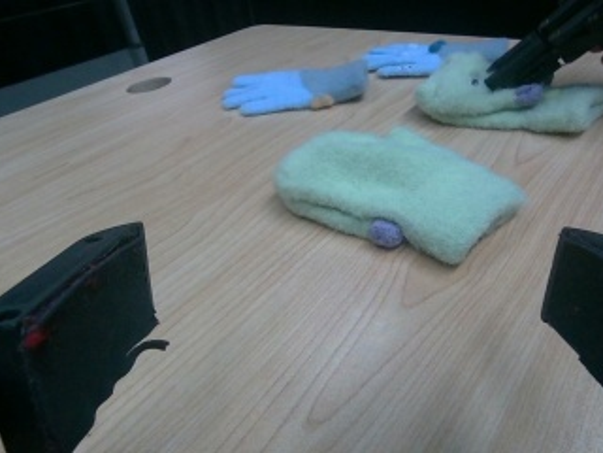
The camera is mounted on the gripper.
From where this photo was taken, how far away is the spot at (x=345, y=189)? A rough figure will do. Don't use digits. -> eight inches
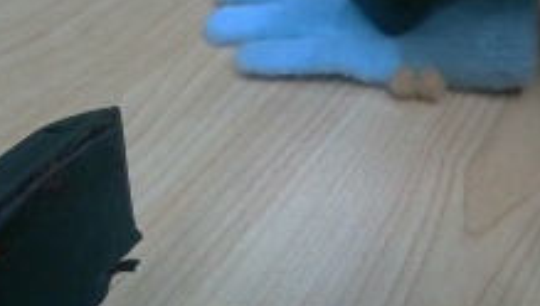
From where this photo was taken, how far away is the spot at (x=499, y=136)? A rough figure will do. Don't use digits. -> six inches
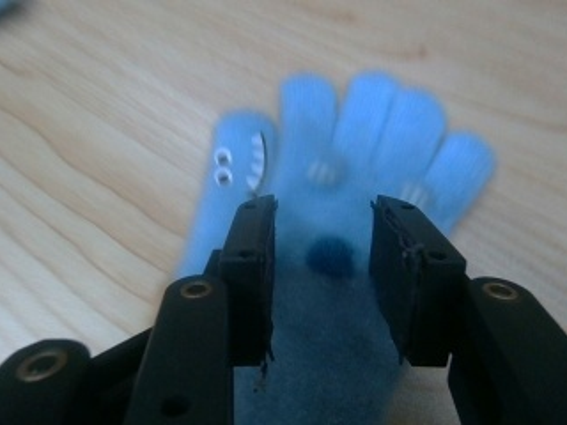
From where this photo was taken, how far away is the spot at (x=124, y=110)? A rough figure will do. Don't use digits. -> five inches
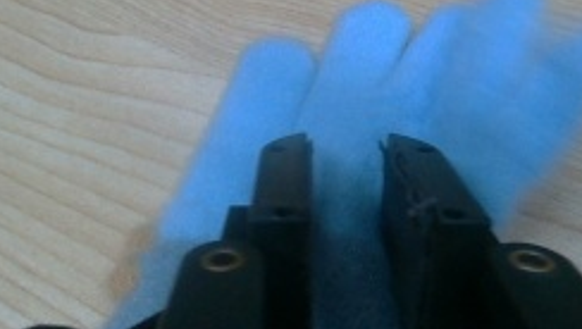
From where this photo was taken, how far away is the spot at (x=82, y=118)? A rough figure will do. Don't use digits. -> six inches
